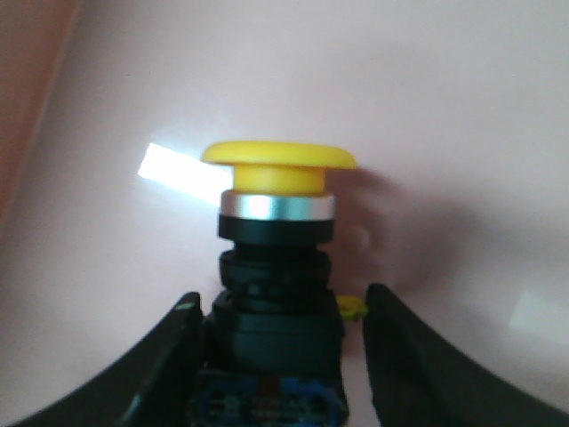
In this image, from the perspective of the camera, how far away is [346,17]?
0.147 m

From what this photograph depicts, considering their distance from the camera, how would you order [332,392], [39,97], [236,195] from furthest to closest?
[39,97] > [236,195] > [332,392]

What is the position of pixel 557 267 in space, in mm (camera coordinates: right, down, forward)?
(92, 21, 147)

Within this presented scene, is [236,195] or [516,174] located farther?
[516,174]

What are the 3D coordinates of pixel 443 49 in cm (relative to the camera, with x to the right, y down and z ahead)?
(5.4, -5.1, 14.7)

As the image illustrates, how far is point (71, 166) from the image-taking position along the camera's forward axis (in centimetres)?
14.8

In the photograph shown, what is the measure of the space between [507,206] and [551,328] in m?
0.043

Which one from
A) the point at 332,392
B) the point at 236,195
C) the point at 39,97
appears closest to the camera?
the point at 332,392

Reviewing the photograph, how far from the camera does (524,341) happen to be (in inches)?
5.83

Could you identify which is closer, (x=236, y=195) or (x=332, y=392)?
(x=332, y=392)

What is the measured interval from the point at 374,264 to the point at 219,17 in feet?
0.321

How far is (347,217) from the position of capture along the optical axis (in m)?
0.148

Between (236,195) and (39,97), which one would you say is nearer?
(236,195)

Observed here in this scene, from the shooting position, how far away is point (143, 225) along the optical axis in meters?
0.148

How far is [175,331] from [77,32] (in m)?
0.106

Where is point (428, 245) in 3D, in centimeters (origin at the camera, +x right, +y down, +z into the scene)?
(4.9, 1.4, 14.8)

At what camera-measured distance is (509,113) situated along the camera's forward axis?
0.147 metres

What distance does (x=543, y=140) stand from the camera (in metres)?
0.147

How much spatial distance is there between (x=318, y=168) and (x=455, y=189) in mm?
66

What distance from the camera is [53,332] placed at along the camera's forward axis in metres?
0.149

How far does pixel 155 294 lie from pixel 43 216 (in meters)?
0.046

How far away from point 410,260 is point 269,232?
70 millimetres

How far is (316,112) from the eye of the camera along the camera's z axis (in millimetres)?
147
